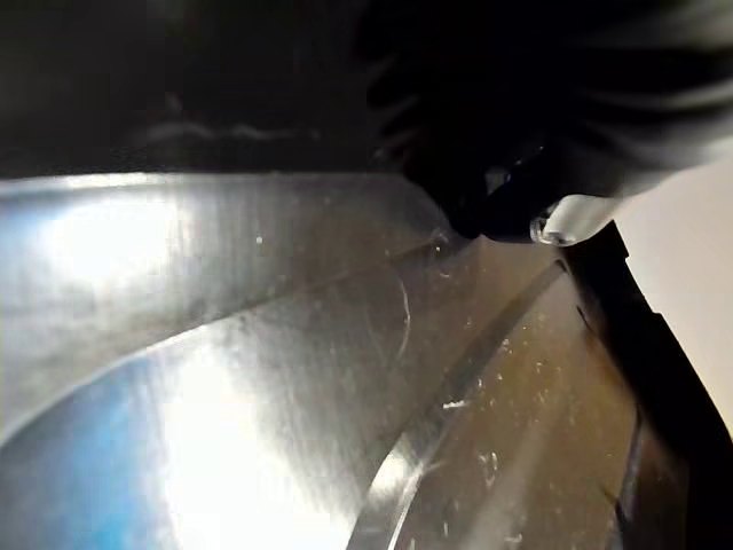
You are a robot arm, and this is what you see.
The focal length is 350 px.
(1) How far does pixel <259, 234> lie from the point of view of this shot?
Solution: 64 mm
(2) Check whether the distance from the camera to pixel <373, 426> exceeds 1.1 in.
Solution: Yep
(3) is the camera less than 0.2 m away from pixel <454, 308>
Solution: Yep
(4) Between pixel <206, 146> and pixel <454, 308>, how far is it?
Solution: 72 mm
